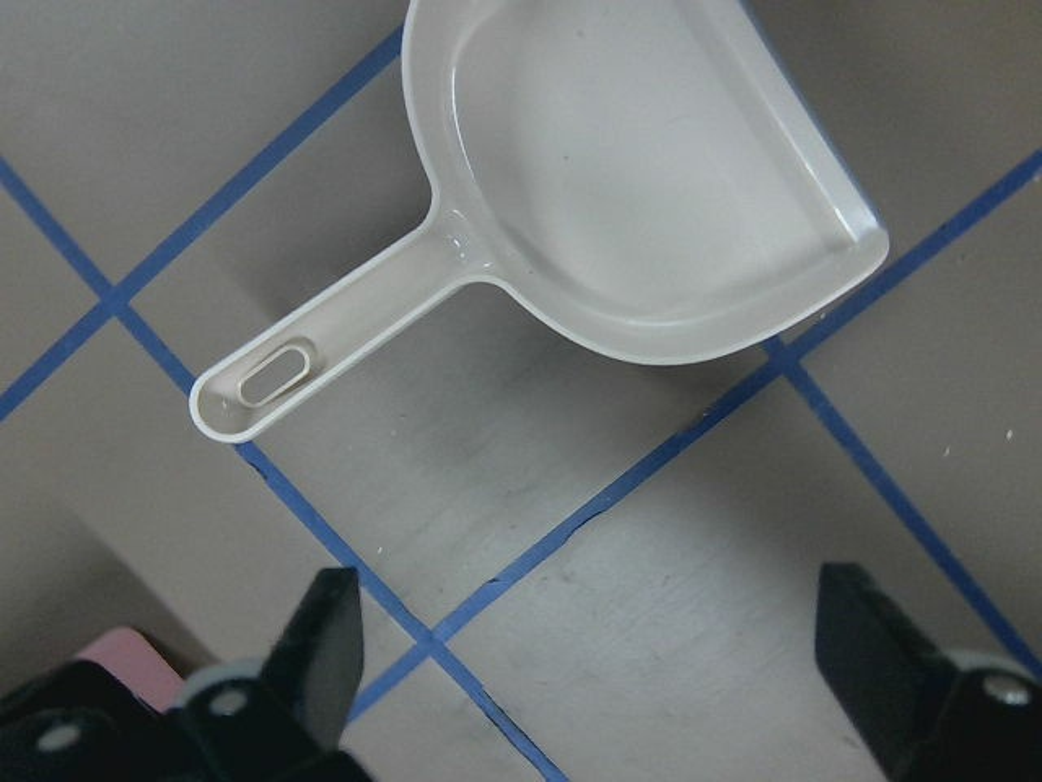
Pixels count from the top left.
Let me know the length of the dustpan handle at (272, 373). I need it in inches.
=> about 4.8 inches
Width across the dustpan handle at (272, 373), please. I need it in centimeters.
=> about 3.0 centimeters
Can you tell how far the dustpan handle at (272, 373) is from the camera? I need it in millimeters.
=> about 306 millimeters
